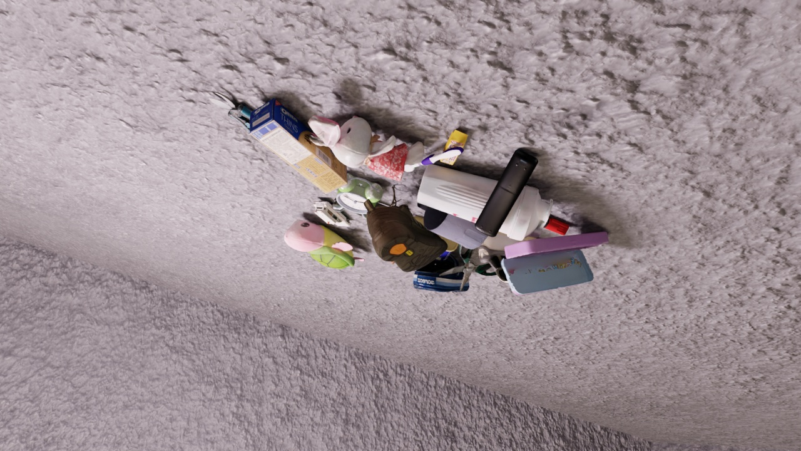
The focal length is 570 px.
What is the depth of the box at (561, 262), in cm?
103.3
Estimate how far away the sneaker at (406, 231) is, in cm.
112.3
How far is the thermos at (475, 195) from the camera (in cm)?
99.1
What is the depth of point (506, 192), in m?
0.908
